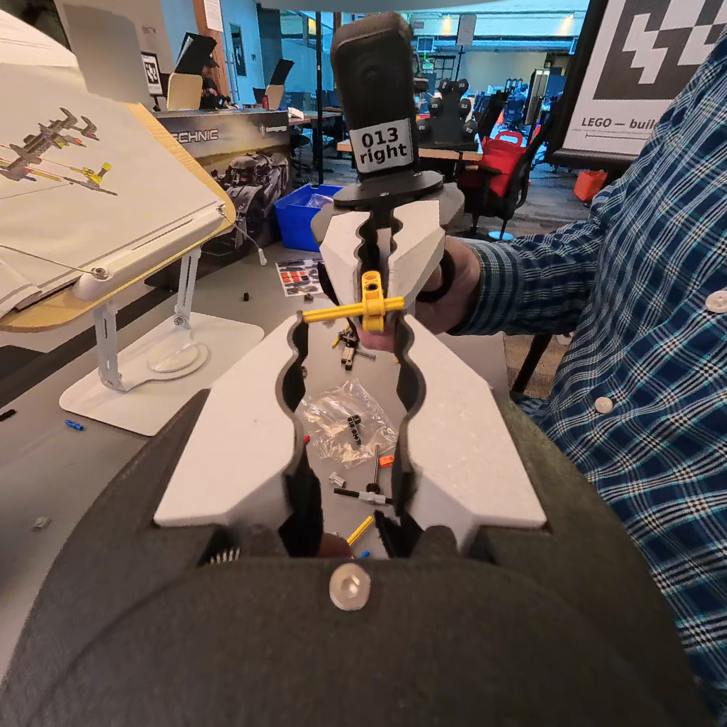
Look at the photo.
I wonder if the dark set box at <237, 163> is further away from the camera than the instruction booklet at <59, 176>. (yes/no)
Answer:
Yes
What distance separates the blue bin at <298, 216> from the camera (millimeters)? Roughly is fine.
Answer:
720 mm
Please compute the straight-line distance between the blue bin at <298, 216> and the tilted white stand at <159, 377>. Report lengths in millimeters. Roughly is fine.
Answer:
469 mm
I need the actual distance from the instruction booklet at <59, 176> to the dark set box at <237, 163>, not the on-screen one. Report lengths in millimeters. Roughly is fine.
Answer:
412 mm
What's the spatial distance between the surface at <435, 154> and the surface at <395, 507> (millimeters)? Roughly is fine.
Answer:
1839 mm
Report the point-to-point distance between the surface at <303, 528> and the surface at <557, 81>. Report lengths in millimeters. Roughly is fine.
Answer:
6097 mm
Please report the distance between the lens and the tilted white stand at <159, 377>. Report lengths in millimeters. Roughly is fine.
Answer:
417 mm
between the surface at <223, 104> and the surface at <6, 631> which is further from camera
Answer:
The surface at <223, 104>
